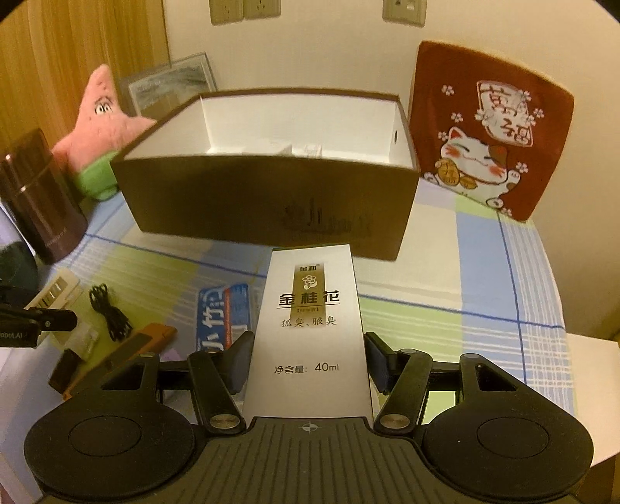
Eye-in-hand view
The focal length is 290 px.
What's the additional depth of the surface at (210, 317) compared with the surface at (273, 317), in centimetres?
9 cm

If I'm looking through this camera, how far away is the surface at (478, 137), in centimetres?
32 cm

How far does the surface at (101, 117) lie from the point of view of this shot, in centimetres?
34 cm

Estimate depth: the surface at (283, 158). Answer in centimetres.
24 cm

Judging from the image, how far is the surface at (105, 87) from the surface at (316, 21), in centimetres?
43 cm

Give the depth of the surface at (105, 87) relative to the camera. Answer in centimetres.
35 cm

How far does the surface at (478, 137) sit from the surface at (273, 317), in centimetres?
37 cm

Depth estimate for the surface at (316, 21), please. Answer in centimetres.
43 cm

